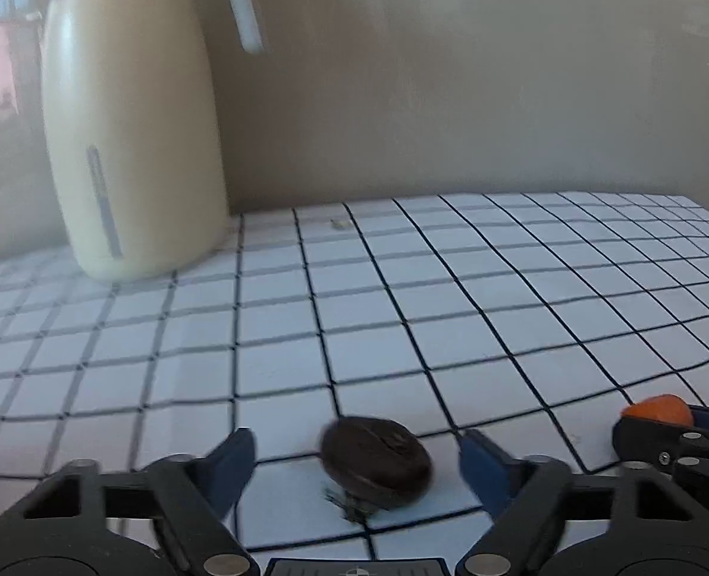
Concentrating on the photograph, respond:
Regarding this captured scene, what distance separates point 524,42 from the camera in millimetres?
370

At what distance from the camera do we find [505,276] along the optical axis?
29.2 cm

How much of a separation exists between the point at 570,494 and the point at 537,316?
0.185 m

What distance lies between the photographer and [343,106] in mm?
378

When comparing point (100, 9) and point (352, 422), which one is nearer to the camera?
point (352, 422)

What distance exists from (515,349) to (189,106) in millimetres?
253

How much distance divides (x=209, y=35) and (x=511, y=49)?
0.278m

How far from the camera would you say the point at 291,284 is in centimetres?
28.7

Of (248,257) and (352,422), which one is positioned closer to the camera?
(352,422)

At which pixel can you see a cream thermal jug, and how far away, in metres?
(132, 122), 0.243 metres

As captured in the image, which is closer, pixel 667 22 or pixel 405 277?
pixel 405 277

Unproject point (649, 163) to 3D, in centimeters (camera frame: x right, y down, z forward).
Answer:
(36.7, -16.6, 45.6)

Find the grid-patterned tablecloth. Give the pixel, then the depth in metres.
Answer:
(477, 306), 0.261 metres

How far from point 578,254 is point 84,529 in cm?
35.1

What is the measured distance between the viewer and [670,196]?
0.475 metres

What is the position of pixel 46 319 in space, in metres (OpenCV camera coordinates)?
(-0.217, 0.017, 0.260)

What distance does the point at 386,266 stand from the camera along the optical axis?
0.995 feet

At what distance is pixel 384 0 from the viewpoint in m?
0.336

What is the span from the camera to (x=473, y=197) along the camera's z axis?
42.0 centimetres
